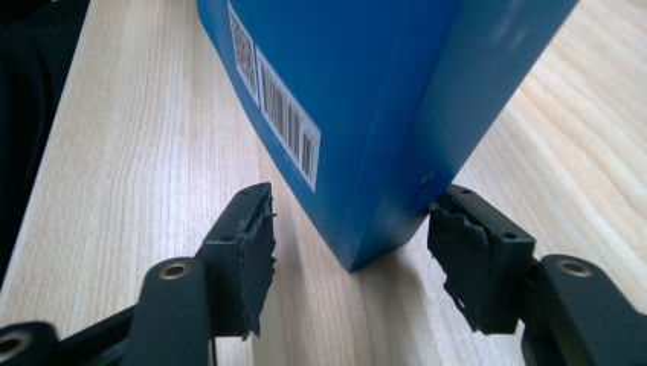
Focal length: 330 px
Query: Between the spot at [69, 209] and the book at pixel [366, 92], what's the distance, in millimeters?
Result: about 118 mm
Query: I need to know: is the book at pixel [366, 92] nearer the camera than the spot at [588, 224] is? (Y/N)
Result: Y
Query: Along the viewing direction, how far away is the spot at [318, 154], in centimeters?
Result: about 7.9 cm
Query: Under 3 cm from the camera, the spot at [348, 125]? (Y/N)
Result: N
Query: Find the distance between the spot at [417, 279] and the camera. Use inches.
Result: about 4.4 in
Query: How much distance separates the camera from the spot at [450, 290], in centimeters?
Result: about 8.2 cm
